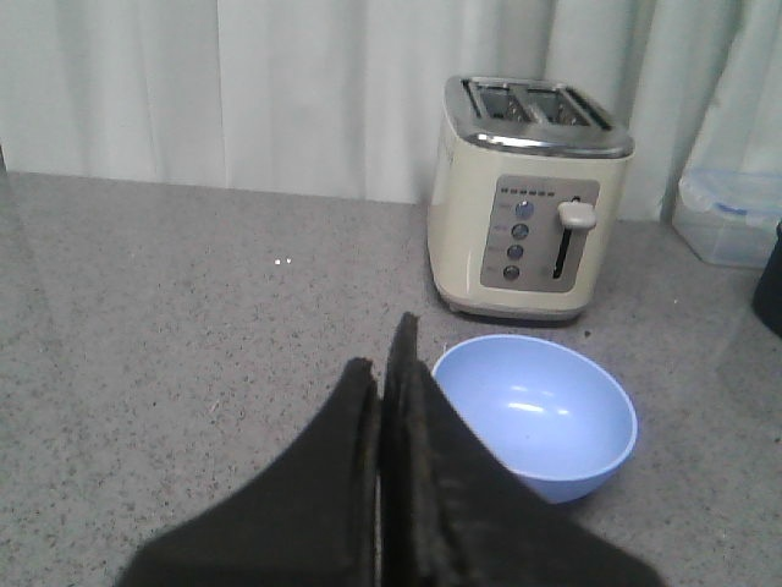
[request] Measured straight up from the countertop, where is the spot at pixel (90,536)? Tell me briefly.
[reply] It's 0.0 inches up.
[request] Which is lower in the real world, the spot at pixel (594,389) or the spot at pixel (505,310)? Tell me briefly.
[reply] The spot at pixel (505,310) is lower.
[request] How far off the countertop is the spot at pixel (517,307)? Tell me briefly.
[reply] Its height is 1.1 inches.
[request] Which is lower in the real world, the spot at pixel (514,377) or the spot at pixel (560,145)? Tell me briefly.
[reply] The spot at pixel (514,377) is lower.
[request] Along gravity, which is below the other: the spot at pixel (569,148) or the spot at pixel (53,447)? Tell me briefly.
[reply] The spot at pixel (53,447) is lower.
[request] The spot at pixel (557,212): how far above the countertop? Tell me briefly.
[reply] Its height is 4.8 inches.
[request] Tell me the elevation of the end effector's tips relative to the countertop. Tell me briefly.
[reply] I'd estimate 9.4 inches.
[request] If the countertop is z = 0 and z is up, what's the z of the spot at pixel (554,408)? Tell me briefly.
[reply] Its height is 0.7 inches.
